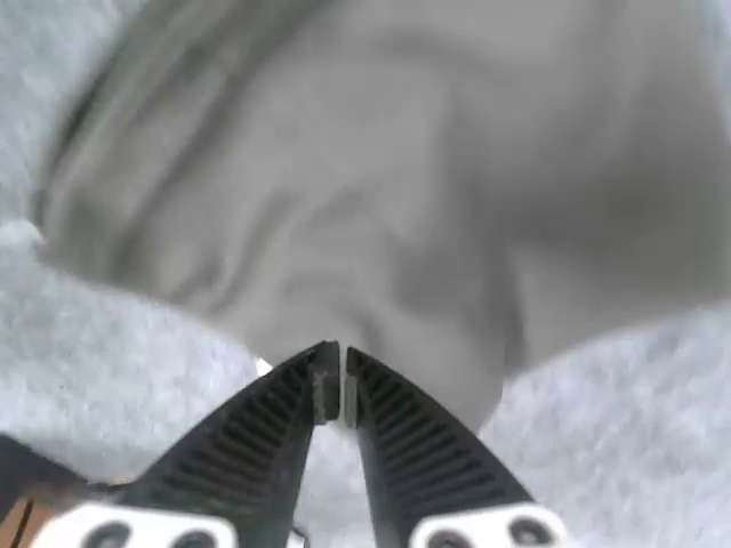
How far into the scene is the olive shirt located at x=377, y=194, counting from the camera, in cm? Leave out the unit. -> 16.8
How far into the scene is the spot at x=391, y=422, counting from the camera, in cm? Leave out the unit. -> 10.3
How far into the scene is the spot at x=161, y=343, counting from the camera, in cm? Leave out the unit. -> 21.0
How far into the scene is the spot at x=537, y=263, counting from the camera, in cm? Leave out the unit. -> 17.9
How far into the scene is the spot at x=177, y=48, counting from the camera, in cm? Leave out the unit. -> 14.8
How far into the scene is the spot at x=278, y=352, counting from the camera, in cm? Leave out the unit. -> 20.8
